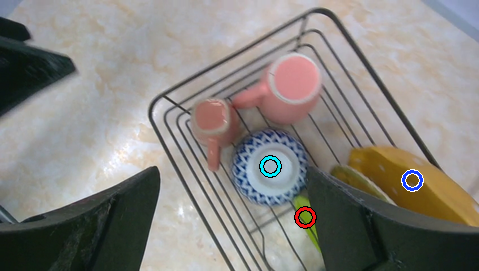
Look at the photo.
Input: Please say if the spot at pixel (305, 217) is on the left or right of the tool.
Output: right
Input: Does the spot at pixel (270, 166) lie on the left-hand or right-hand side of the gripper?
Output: right
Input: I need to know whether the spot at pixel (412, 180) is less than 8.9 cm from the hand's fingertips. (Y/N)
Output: N
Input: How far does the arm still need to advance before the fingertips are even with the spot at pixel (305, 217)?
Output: ~4.7 cm
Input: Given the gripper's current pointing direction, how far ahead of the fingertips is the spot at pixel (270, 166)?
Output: ~9.1 cm
